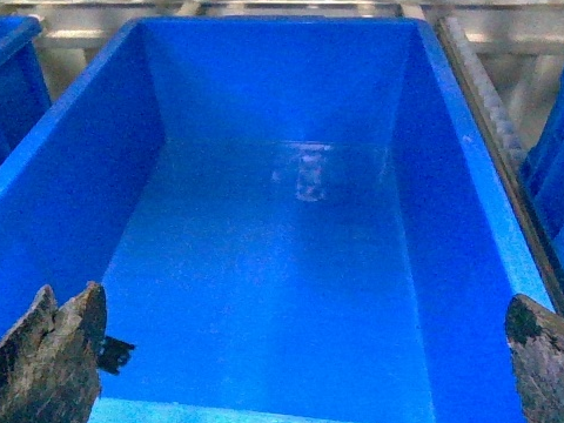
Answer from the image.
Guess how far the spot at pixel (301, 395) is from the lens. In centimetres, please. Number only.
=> 38.8
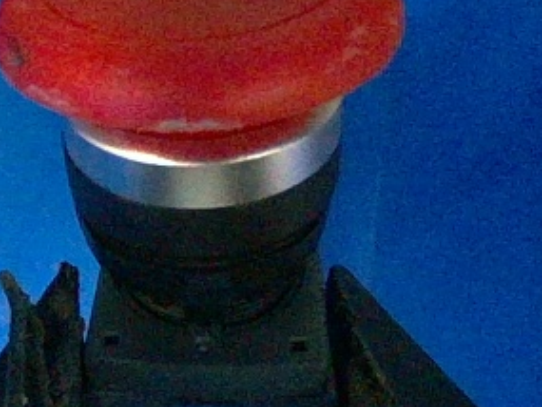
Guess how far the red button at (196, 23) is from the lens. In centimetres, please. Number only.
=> 6.7
